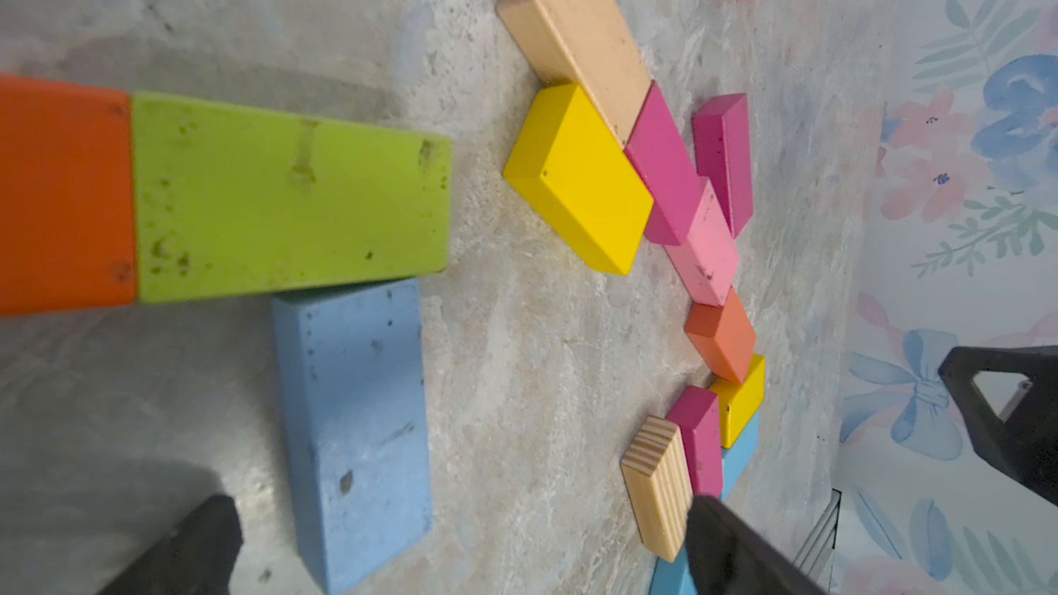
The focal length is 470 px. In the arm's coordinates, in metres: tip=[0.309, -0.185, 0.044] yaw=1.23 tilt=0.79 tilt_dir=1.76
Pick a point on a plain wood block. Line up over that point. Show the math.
Plain wood block: at (560, 14)
Where the gripper would land: (417, 477)
Offset right in the image ~ 0.046 m
Offset up in the image ~ 0.103 m
Image right, in the arm's axes = (cos(yaw), sin(yaw)) = (cos(1.23), sin(1.23)) = (0.334, 0.942)
Image up, in the arm's axes = (-sin(yaw), cos(yaw)) = (-0.942, 0.334)
Move = offset right * image right + offset up * image up = 0.046 * (0.334, 0.942) + 0.103 * (-0.942, 0.334) = (-0.082, 0.078) m
Target = tip + move = (0.309, -0.185) + (-0.082, 0.078) = (0.227, -0.107) m
Length of the move = sqrt((-0.082)**2 + 0.078**2) = 0.113 m
Lined up before the move (within 0.02 m)? 0.113 >= 0.02, so no
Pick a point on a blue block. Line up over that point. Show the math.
Blue block: at (349, 333)
Where the gripper would land: (417, 477)
Offset right in the image ~ -0.016 m
Offset up in the image ~ 0.034 m
Image right, in the arm's axes = (cos(yaw), sin(yaw)) = (cos(1.23), sin(1.23)) = (0.334, 0.942)
Image up, in the arm's axes = (-sin(yaw), cos(yaw)) = (-0.942, 0.334)
Move = offset right * image right + offset up * image up = -0.016 * (0.334, 0.942) + 0.034 * (-0.942, 0.334) = (-0.037, -0.004) m
Target = tip + move = (0.309, -0.185) + (-0.037, -0.004) = (0.272, -0.189) m
Length of the move = sqrt((-0.037)**2 + (-0.004)**2) = 0.037 m
Lined up before the move (within 0.02 m)? 0.037 >= 0.02, so no
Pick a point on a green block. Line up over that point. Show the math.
Green block: at (278, 201)
Where the gripper would land: (417, 477)
Offset right in the image ~ -0.029 m
Offset up in the image ~ 0.059 m
Image right, in the arm's axes = (cos(yaw), sin(yaw)) = (cos(1.23), sin(1.23)) = (0.334, 0.942)
Image up, in the arm's axes = (-sin(yaw), cos(yaw)) = (-0.942, 0.334)
Move = offset right * image right + offset up * image up = -0.029 * (0.334, 0.942) + 0.059 * (-0.942, 0.334) = (-0.065, -0.008) m
Target = tip + move = (0.309, -0.185) + (-0.065, -0.008) = (0.244, -0.193) m
Length of the move = sqrt((-0.065)**2 + (-0.008)**2) = 0.065 m
Lined up before the move (within 0.02 m)? 0.065 >= 0.02, so no
